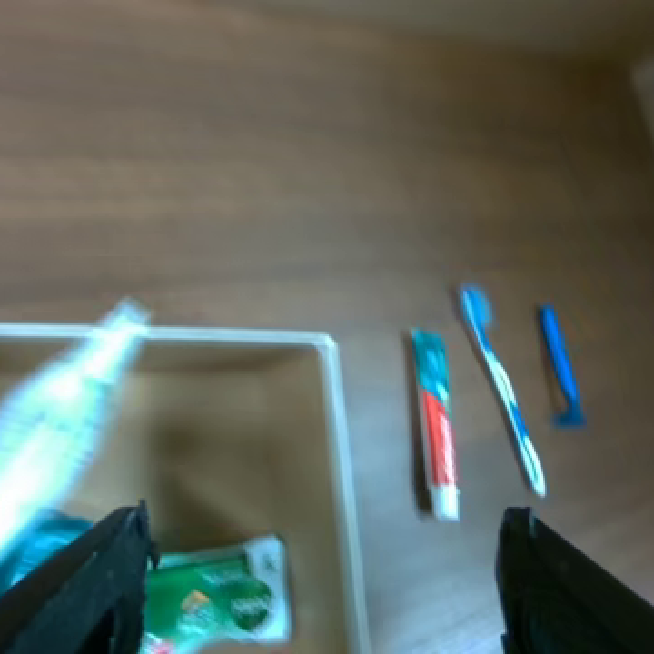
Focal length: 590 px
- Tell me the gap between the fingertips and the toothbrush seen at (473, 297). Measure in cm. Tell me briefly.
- approx 44 cm
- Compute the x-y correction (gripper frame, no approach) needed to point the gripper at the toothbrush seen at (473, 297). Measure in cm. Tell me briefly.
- You'd move 13 cm to the right and 13 cm down.
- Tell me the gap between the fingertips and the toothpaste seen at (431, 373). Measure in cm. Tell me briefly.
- approx 38 cm
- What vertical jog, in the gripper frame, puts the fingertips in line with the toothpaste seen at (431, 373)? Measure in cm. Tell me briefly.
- Move 16 cm down.
